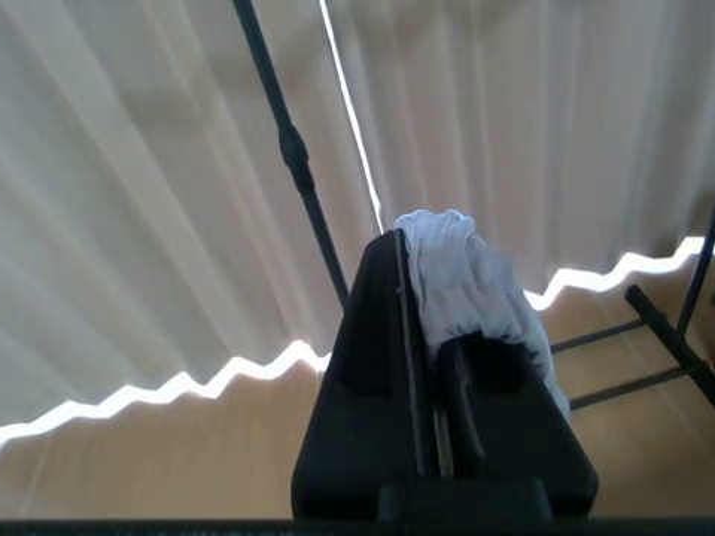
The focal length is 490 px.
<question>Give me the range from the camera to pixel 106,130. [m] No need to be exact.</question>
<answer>Around 0.89 m</answer>
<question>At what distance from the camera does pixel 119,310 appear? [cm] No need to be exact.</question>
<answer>Around 118 cm</answer>
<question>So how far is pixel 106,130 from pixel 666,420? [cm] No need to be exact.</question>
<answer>Around 128 cm</answer>
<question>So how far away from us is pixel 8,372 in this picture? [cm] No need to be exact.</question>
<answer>Around 129 cm</answer>
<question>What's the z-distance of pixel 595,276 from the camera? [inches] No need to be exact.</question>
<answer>Around 52 in</answer>
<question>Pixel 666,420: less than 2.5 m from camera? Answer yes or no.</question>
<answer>Yes</answer>
